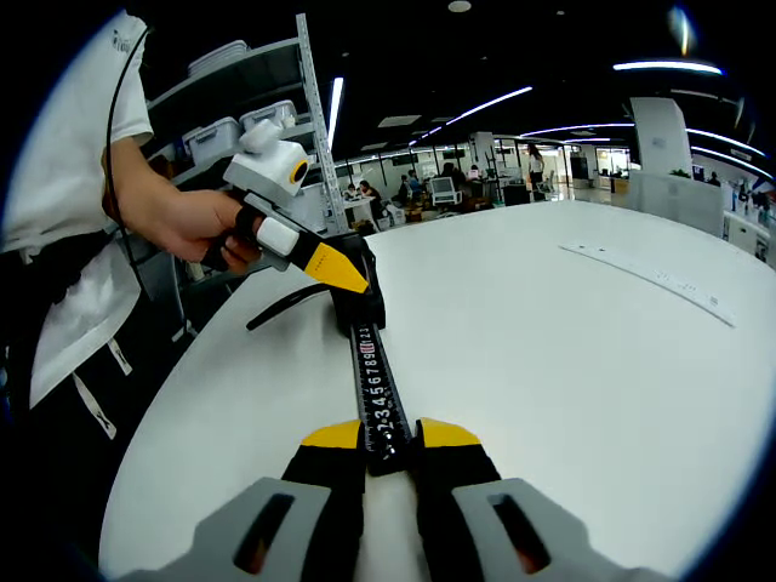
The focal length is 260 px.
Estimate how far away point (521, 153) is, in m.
4.756
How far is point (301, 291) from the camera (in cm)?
33.2
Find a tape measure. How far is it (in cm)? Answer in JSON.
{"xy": [386, 429], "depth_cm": 10.9}
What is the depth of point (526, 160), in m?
4.732
